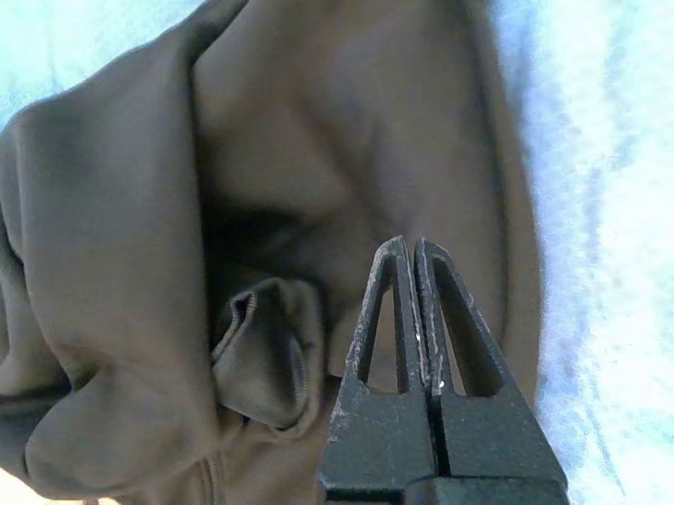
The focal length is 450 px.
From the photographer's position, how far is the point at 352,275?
0.230 m

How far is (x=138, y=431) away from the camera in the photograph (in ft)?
0.786

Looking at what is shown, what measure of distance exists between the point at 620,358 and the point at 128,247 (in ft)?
0.795

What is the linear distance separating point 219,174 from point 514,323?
0.536ft

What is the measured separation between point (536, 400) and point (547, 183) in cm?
11.4

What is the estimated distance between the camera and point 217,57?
0.687ft

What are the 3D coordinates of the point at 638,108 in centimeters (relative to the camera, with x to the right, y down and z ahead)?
(13.5, -6.5, 18.9)

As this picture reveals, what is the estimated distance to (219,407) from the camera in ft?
0.783

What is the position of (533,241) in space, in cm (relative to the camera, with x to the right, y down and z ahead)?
(9.4, -0.5, 20.9)

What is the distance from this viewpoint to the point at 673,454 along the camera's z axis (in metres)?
0.210

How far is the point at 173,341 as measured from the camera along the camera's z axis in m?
0.215

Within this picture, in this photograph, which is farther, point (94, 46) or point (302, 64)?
point (94, 46)

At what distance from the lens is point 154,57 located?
220 millimetres

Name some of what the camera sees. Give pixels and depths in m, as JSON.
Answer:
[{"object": "garment", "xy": [134, 246], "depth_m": 0.208}]

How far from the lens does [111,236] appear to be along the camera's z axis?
0.209 meters

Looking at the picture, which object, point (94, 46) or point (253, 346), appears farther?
point (94, 46)

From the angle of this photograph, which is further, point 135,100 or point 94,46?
point 94,46

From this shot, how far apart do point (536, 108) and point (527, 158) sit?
0.97 inches
